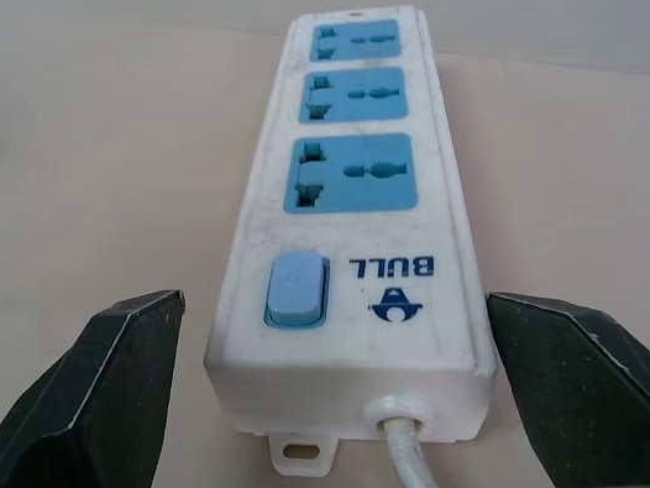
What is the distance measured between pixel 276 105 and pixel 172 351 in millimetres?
90

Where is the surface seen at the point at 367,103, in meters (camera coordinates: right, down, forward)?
(0.013, -0.043, 0.151)

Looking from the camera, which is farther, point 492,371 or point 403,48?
point 403,48

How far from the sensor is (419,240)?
0.111m

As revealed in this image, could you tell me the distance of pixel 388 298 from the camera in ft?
0.328

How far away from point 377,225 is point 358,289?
0.065 feet

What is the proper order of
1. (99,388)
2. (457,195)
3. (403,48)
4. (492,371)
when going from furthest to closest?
1. (403,48)
2. (457,195)
3. (492,371)
4. (99,388)

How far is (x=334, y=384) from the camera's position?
9.3 centimetres

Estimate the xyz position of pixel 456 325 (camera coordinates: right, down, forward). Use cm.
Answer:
(2.5, 1.6, 9.5)

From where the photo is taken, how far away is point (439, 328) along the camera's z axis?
95 millimetres

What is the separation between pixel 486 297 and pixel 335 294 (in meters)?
0.033

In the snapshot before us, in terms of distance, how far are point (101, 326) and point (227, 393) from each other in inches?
1.34

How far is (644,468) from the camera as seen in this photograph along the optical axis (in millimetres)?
63

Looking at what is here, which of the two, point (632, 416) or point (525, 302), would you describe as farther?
point (525, 302)

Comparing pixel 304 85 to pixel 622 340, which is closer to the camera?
pixel 622 340

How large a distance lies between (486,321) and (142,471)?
0.222 ft

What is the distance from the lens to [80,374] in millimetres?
62

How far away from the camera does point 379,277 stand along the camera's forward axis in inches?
4.09

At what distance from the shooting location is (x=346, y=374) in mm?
91

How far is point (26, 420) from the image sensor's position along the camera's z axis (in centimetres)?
5.7

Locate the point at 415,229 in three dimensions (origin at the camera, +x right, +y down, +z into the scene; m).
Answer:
(0.021, -0.003, 0.114)

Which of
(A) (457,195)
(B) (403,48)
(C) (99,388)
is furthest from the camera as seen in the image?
(B) (403,48)
